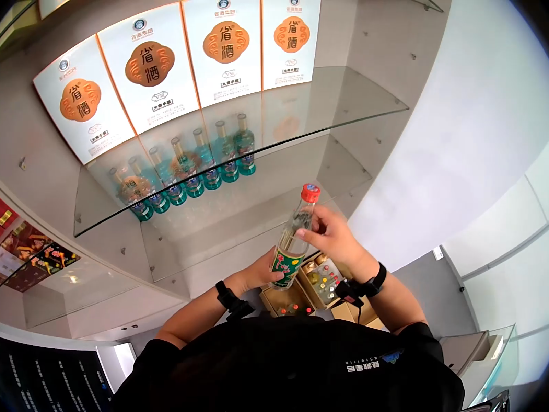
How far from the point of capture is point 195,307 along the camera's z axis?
0.386m

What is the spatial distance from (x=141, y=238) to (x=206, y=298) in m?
0.461

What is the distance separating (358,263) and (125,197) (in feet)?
2.283

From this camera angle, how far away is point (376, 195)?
92.8cm

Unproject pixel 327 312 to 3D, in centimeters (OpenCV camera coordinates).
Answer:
(41.7, 80.6, 143.5)

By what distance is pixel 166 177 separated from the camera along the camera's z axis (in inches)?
24.85

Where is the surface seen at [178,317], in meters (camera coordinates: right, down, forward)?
(-0.200, 0.235, 0.367)

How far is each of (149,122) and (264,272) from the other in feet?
1.438

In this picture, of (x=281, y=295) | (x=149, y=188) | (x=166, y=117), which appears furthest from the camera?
(x=281, y=295)

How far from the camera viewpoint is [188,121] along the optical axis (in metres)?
0.552

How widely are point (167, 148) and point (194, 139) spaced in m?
0.102

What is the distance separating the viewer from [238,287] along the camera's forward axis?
1.447 feet

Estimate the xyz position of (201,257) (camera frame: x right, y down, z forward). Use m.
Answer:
(-0.421, 0.294, 1.141)

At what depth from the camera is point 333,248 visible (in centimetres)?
34.7

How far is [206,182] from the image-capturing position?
79.4 centimetres

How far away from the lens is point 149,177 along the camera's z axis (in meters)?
0.606

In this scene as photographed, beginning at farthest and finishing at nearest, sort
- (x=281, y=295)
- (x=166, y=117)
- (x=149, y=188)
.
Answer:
(x=281, y=295) → (x=149, y=188) → (x=166, y=117)

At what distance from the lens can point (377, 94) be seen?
664 mm

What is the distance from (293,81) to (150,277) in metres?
0.782

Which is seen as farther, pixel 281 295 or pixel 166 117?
pixel 281 295

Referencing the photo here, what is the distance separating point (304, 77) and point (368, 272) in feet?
1.792
